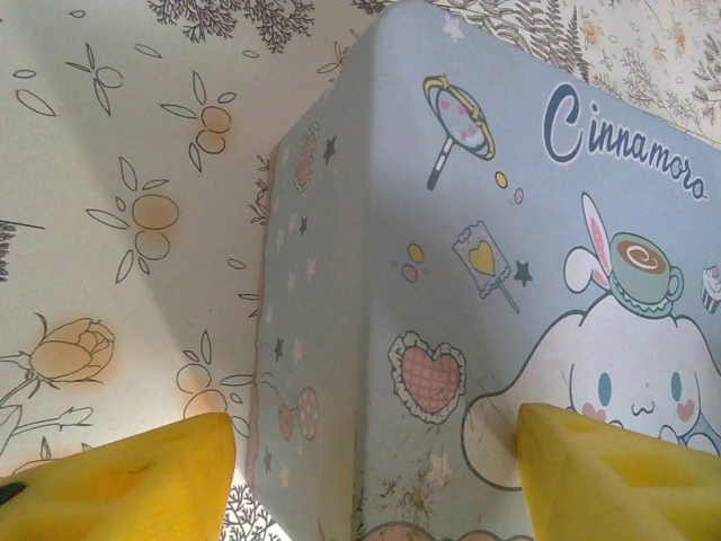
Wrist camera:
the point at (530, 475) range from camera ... 8.3 cm
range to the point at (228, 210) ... 14.3 cm
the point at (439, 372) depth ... 8.7 cm
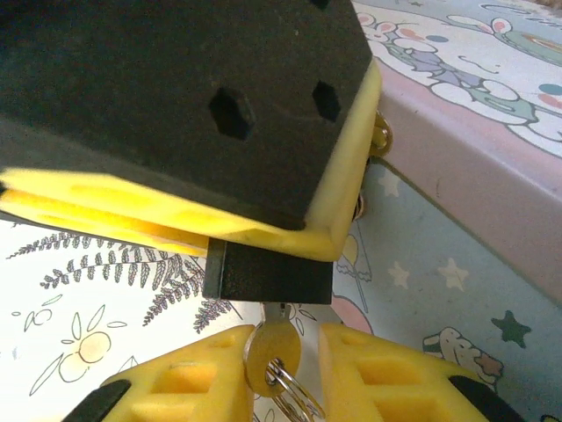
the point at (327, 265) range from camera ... 7.8 cm
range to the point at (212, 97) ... 3.6 cm
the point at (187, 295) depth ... 13.1 cm
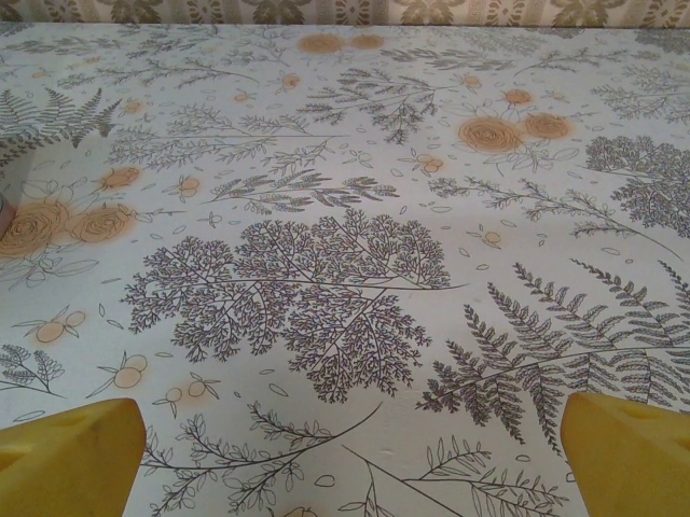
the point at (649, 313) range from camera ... 18.9 cm
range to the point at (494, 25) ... 39.7 cm
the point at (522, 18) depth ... 39.1 cm
